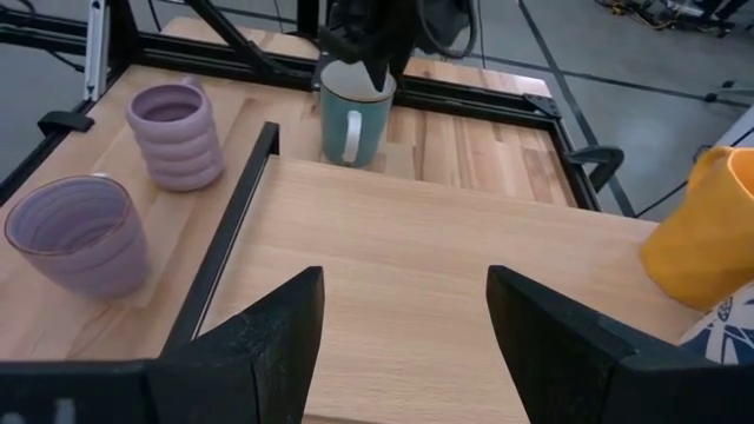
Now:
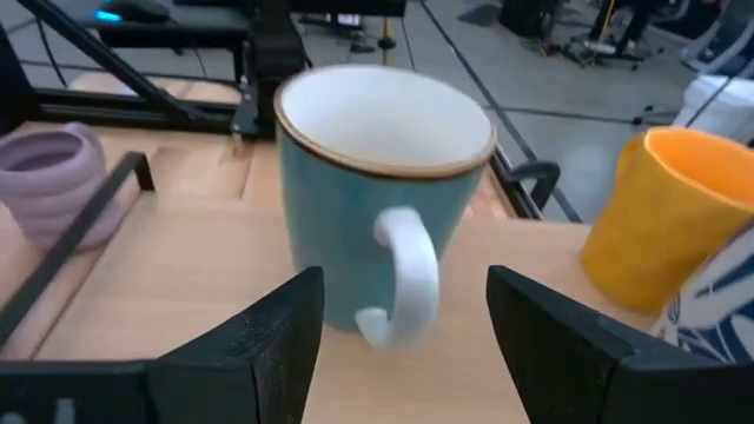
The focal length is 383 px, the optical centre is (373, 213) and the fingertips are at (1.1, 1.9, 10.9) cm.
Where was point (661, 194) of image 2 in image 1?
[734, 212]
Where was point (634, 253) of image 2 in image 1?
[694, 256]
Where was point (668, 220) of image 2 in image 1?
[736, 234]
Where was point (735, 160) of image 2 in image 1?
out of view
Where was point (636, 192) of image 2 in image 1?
[708, 204]
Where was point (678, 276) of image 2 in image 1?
[736, 281]
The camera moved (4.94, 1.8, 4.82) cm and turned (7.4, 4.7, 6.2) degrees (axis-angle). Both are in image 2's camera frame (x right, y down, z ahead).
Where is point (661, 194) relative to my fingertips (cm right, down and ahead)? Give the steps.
In image 1: (734, 212)
Lens distortion: small
With the camera's turn undone = (734, 212) rotated by (-7.4, -4.7, -6.2) degrees = (680, 225)
Shift in y = 225 - 194 = 31 px
Pixels from centre = 225 - 213 = 12 px
Depth = (focal length * move down - pixels from centre * move ahead) / shift = (383 * 1.8 - 12 * 4.82) / 31 = (689.4 - 57.84) / 31 = 631.56 / 31 = 20.4 cm
Right of the camera ~ 15.6 cm
Down from the camera ~ -1.0 cm
Offset = (right, down, depth) - fingertips = (15.6, -1.0, 20.4) - (1.1, 1.9, 10.9) = (14.5, -2.9, 9.5) cm
Would the fingertips close on that exact spot? no
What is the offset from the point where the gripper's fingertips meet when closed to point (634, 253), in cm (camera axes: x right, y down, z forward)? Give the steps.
In image 1: (694, 256)
Lens distortion: small, but the point shifts too little to triangulate reliably
Depth by eye ~ 23.8 cm
Right of the camera ~ 16.4 cm
Down from the camera ~ 2.5 cm
Offset = (right, down, depth) - fingertips = (16.4, 2.5, 23.8) - (1.1, 1.9, 10.9) = (15.3, 0.6, 12.9) cm
Would the fingertips close on that exact spot? no
